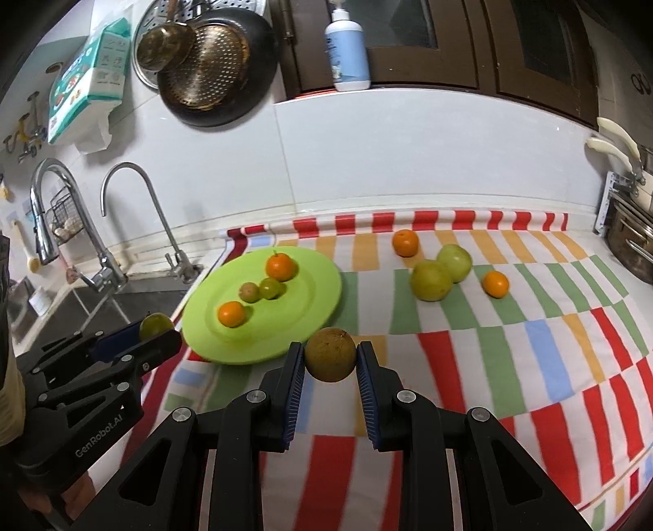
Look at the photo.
Could you estimate how far the brownish fruit near <331, 354> is from the camera? (Unit: centimeters) No need to be exact. Return JSON.
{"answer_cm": 11}
For pixel <316, 130> and pixel <222, 311>, whose distance to the camera is larger? Return JSON.
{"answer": "pixel <316, 130>"}
How far off is pixel <472, 123> from whoever took this picture? (Unit: centimeters) No need to be exact. Return JSON.
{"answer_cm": 31}
in the picture how much farther away pixel <291, 161> is than pixel <322, 473>
(Unit: centimeters) No need to be exact. Return JSON.
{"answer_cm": 23}
depth from camera for pixel <242, 173>
(Unit: centimeters) No need to be exact. Return JSON.
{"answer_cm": 40}
For this image, is pixel <390, 380> less than 10 cm away from the camera? Return JSON.
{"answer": true}
